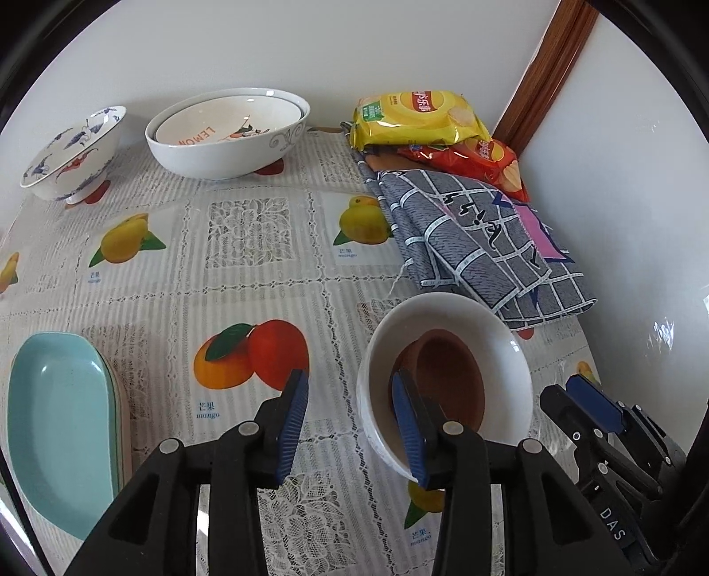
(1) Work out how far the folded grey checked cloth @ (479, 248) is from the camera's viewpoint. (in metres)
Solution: 0.199 metres.
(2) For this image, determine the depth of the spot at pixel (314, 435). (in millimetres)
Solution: 167 millimetres.
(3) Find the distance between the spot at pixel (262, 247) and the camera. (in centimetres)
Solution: 22.9 centimetres.
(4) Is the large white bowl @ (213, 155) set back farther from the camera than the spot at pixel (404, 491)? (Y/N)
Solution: Y.
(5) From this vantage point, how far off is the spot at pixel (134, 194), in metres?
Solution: 0.227 metres.
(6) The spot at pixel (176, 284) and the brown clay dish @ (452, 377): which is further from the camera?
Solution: The spot at pixel (176, 284).
